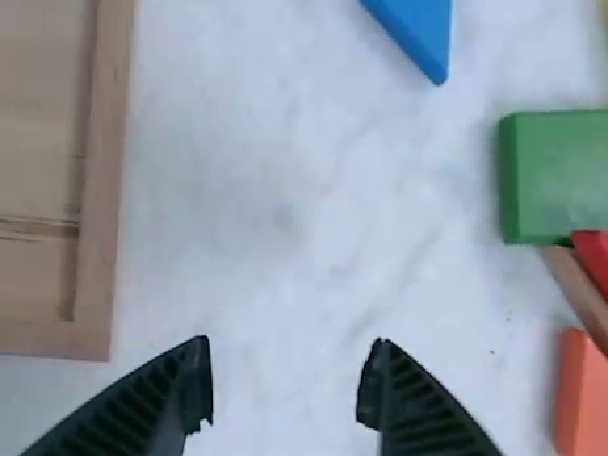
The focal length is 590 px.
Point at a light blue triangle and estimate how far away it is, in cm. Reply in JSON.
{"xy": [414, 8], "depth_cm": 15.5}
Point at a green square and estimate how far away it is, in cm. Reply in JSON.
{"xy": [569, 172], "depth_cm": 15.8}
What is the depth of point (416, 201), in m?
0.165
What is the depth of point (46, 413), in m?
0.162
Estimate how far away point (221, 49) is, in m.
0.161
